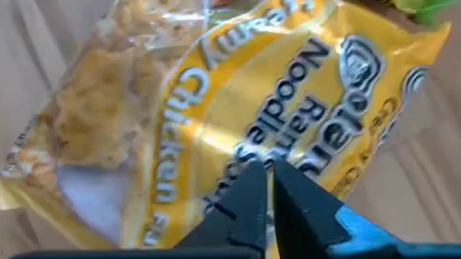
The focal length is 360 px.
**how much do i slide the jaws over and up or down so they're lined up on the yellow chicken packet at (211, 114)
Tell me briefly.**
0.019 m left and 0.016 m up should do it.

**Checking: how far is the yellow chicken packet at (211, 114) from my camera right now? Tell me briefly.**
Roughly 0.113 m.

